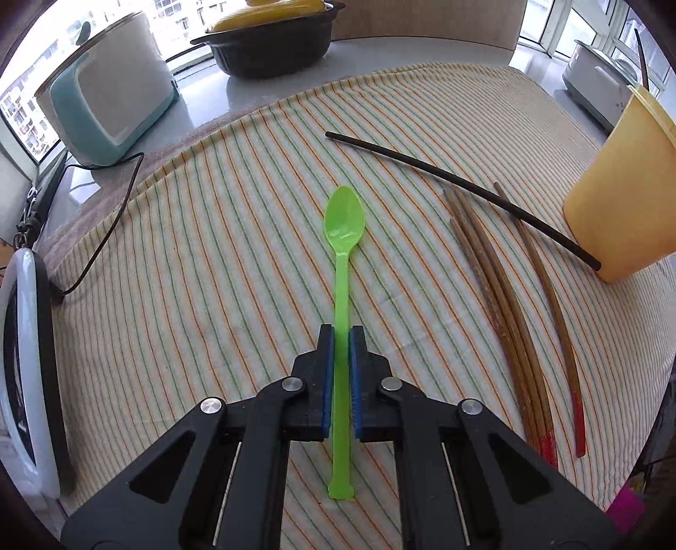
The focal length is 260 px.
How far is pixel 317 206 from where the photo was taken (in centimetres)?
15.8

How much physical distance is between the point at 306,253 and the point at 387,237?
48mm

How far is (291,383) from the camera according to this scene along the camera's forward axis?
7.6 cm

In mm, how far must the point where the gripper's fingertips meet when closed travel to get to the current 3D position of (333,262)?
39

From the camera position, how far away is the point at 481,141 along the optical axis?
0.616 feet

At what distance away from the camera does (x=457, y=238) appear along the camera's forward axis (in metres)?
0.149

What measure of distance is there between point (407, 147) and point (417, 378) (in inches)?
6.33

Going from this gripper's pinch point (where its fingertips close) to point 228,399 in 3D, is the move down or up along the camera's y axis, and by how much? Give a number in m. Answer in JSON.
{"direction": "down", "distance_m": 0.034}

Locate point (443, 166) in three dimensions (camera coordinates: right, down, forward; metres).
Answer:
(0.078, -0.075, 0.173)

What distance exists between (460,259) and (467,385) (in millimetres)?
73

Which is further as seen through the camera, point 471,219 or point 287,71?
point 287,71

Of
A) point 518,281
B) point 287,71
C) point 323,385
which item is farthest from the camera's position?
point 287,71

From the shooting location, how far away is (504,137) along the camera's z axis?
194mm

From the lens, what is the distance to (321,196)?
6.33 inches

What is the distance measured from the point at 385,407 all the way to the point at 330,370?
0.024 metres

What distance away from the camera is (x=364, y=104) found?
0.203 m

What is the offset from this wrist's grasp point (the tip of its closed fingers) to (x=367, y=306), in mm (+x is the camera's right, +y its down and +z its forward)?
(15, -14, 3)

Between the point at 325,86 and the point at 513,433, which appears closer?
the point at 513,433

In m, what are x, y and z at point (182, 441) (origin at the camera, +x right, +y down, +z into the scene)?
(-0.042, 0.047, 0.049)

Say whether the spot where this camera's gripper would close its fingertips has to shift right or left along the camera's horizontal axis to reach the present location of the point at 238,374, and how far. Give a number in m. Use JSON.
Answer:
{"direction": "left", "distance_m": 0.052}

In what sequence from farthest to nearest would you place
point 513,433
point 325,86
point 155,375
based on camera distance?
point 325,86 > point 155,375 > point 513,433

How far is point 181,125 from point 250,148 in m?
0.119

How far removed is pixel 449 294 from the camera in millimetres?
136

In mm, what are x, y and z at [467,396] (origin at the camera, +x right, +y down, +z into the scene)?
(69, 69, 114)

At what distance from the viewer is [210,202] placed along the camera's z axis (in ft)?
0.527

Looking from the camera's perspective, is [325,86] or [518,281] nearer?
[518,281]

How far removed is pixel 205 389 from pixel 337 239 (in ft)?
0.367
